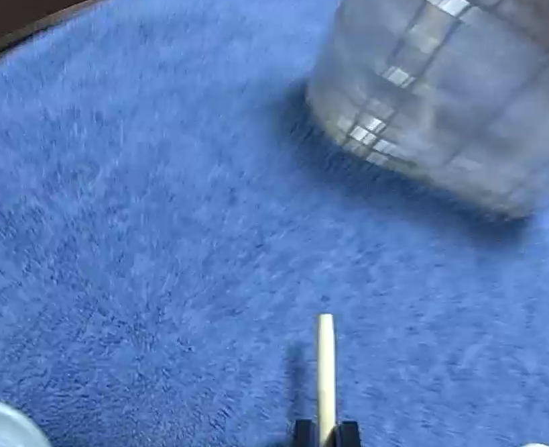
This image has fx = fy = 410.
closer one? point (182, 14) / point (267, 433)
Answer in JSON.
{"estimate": "point (267, 433)"}
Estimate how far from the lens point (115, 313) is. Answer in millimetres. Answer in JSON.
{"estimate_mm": 127}
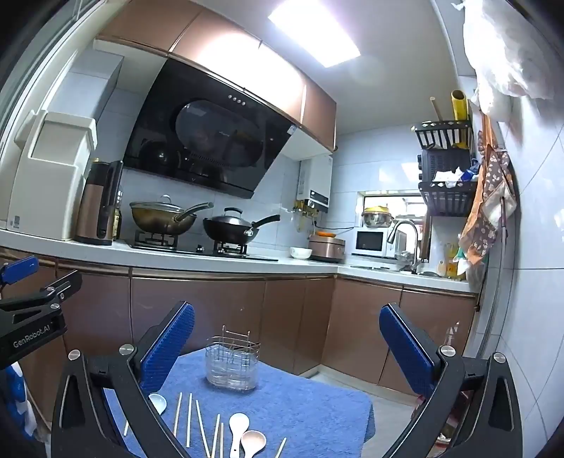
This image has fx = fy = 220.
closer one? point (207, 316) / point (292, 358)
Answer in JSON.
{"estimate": "point (207, 316)"}
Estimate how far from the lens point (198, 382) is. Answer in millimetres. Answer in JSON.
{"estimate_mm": 487}
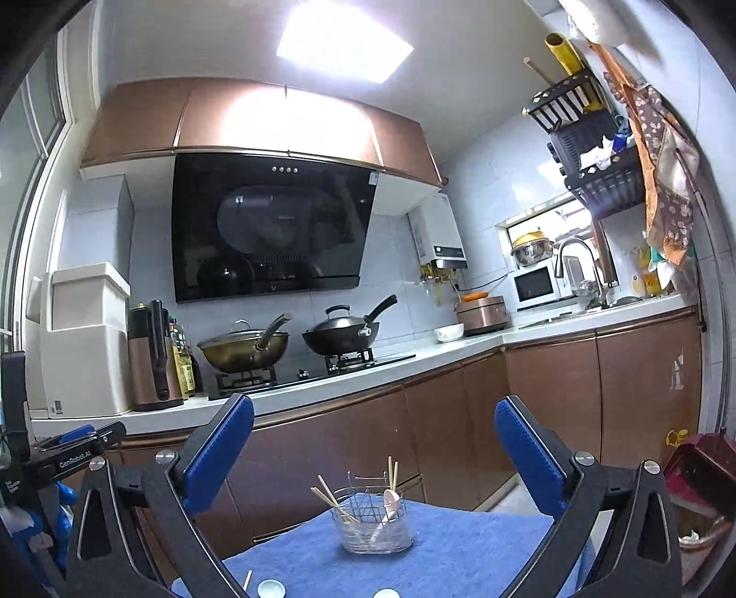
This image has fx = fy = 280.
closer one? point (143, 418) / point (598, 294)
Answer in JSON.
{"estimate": "point (143, 418)"}
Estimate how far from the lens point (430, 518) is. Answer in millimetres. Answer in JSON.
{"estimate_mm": 511}
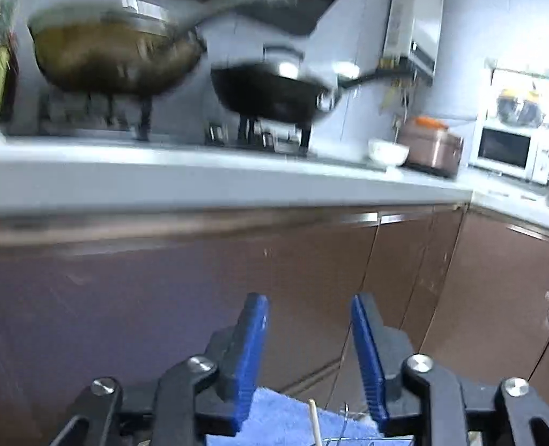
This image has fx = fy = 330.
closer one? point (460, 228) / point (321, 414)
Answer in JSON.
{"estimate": "point (321, 414)"}
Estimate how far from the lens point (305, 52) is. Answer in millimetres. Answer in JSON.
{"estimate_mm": 1051}
